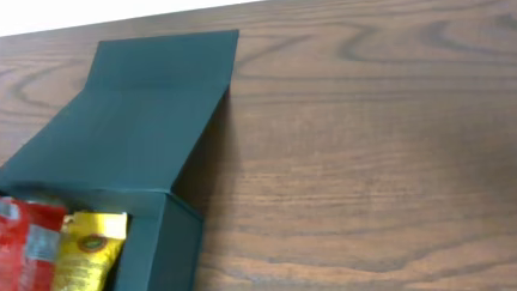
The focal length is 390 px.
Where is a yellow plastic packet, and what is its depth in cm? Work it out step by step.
Location: (93, 235)
Endpoints: (57, 261), (106, 271)
Apparent size = sqrt((106 - 57)^2 + (271 - 261)^2) = 50 px
True size ≈ 5.0 cm
Depth = focal length * true size / apparent size = 390 * 5.0 / 50 = 39.0 cm
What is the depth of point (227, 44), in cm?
47.6
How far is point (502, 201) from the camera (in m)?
0.346
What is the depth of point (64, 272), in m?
0.378
